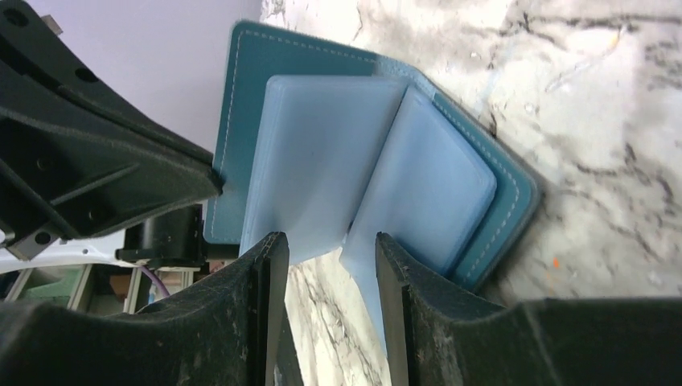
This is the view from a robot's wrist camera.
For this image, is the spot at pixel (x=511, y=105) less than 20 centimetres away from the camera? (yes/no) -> yes
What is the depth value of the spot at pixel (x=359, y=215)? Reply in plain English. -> The depth at the spot at pixel (x=359, y=215) is 16.7 centimetres.
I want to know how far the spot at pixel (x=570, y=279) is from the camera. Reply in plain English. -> The distance between the lens and the spot at pixel (x=570, y=279) is 8.3 centimetres.
